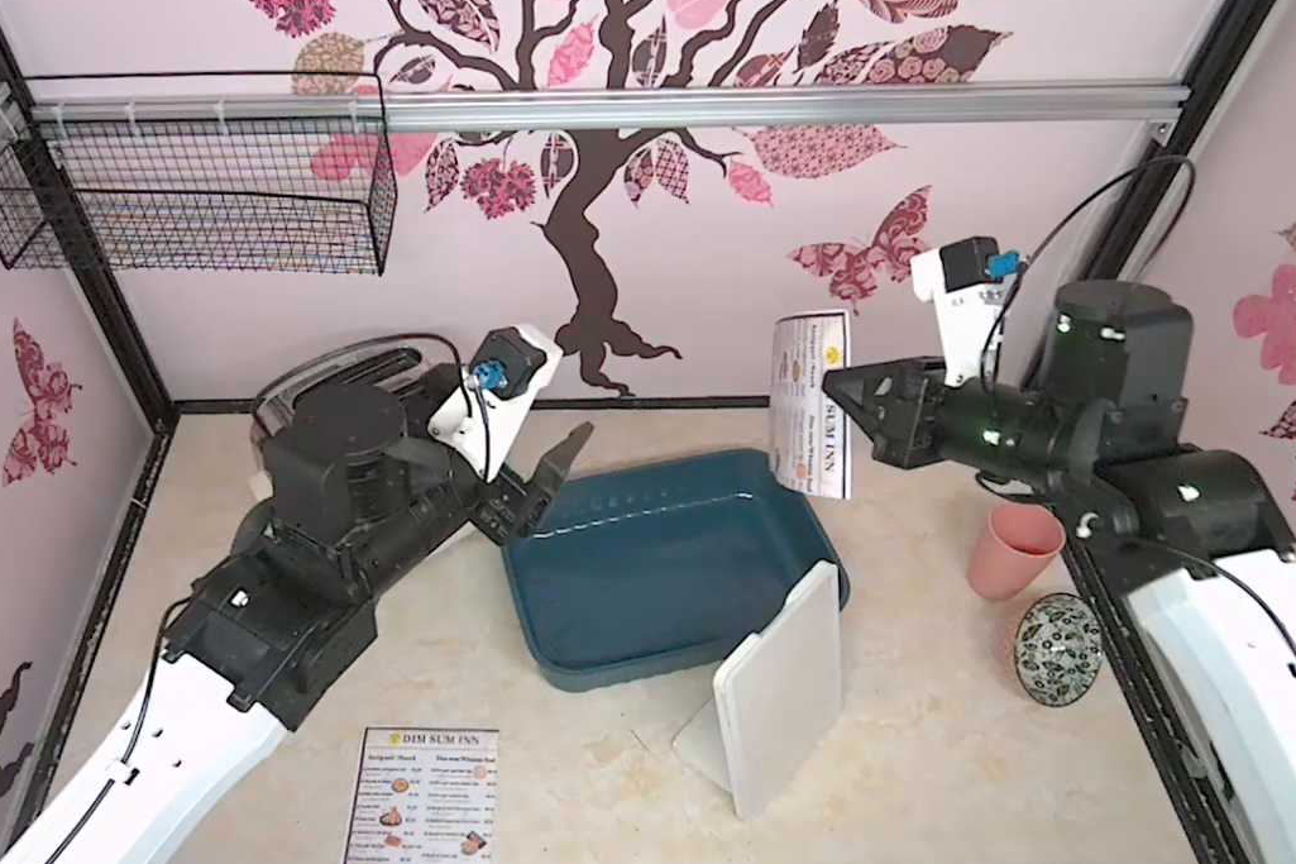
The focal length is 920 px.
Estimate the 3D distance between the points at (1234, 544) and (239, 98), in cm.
92.3
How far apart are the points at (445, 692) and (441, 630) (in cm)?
8.9
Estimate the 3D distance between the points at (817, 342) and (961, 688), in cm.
49.0
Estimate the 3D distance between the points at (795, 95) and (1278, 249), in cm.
47.5
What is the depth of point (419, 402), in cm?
56.9
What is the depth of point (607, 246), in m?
1.12
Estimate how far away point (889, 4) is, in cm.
89.8
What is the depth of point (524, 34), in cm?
90.8
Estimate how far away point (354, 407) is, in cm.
47.3
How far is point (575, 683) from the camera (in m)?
0.96
